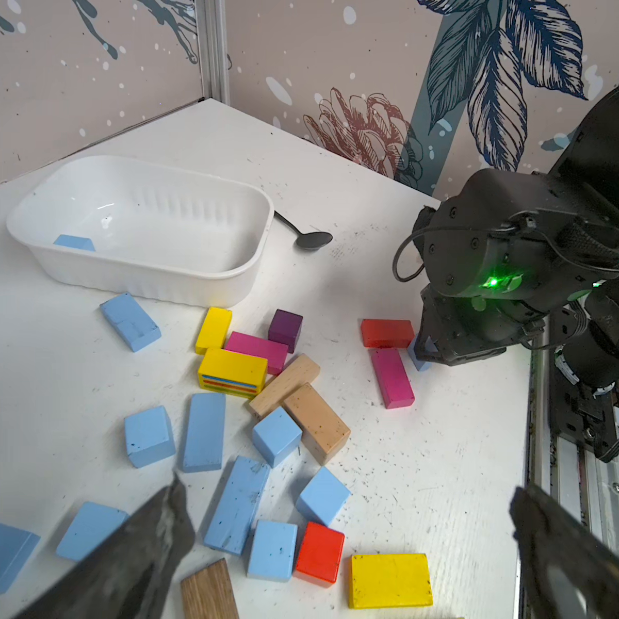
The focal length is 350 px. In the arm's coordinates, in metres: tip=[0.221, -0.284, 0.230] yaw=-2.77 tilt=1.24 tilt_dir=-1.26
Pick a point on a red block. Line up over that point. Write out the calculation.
Red block: pixel (320, 555)
Spot straight below the gripper: (293, 599)
Offset right in the image ≈ 0.015 m
Offset up in the image ≈ 0.020 m
Image right, in the arm's axes = (cos(yaw), sin(yaw)) = (cos(-2.77), sin(-2.77)) = (-0.932, -0.363)
Image up, in the arm's axes = (-sin(yaw), cos(yaw)) = (0.363, -0.932)
Move = offset right × image right + offset up × image up = 0.015 × (-0.932, -0.363) + 0.020 × (0.363, -0.932) = (-0.007, -0.024) m
Target = tip + move = (0.221, -0.284) + (-0.007, -0.024) = (0.214, -0.308) m
Distance to move = √((-0.007)² + (-0.024)²) = 0.025 m
Already lined up (within 0.02 m)? 0.025 ≥ 0.02, so no
